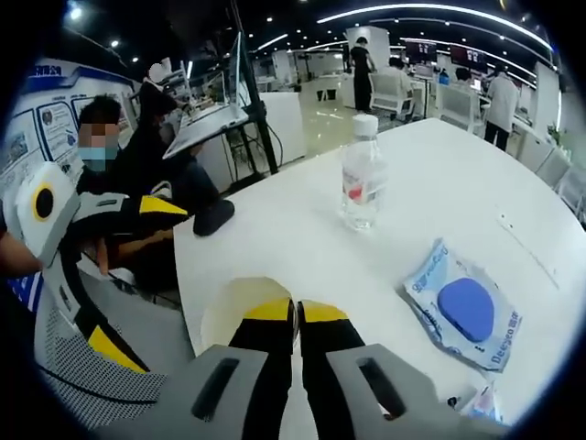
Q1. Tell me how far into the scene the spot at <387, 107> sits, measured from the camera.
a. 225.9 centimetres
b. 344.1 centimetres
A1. a

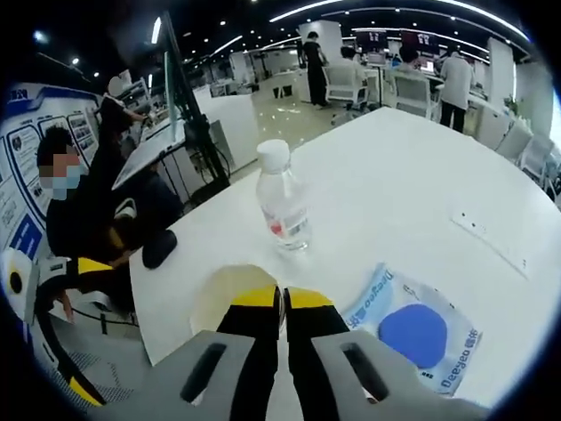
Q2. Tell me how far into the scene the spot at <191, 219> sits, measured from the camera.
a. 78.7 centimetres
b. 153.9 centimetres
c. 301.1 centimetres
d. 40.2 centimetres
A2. d

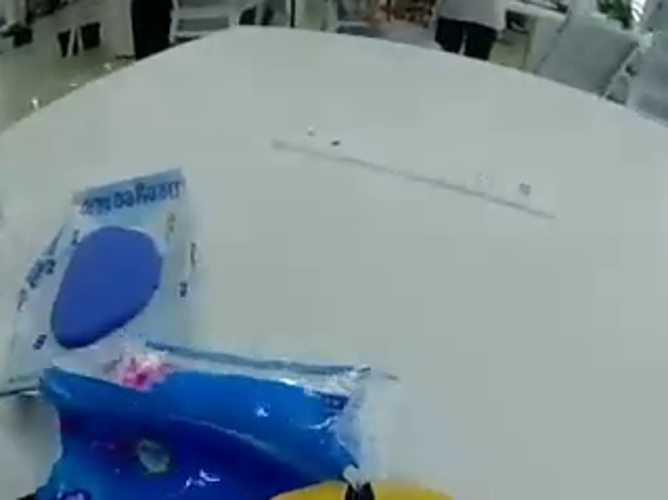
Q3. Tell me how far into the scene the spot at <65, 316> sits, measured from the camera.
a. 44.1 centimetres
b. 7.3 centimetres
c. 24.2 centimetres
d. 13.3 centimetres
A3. c

